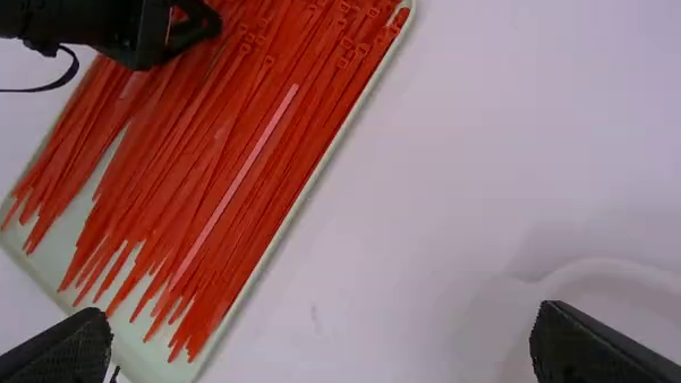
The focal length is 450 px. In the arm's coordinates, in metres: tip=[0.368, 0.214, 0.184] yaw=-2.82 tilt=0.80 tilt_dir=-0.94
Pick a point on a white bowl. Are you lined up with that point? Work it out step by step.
White bowl: at (596, 281)
Going straight down, the gripper lands at: (425, 310)
Gap right in the image ≈ 0.095 m
Gap up in the image ≈ 0.015 m
Image right, in the arm's axes = (cos(yaw), sin(yaw)) = (cos(-2.82), sin(-2.82)) = (-0.949, -0.316)
Image up, in the arm's axes = (-sin(yaw), cos(yaw)) = (0.316, -0.949)
Move = gap right · image right + gap up · image up = 0.095 · (-0.949, -0.316) + 0.015 · (0.316, -0.949) = (-0.085, -0.044) m
Goal = tip + move = (0.368, 0.214) + (-0.085, -0.044) = (0.283, 0.170) m
Length of the move = √((-0.085)² + (-0.044)²) = 0.096 m
Lined up (within 0.02 m)? 0.096 ≥ 0.02, so no
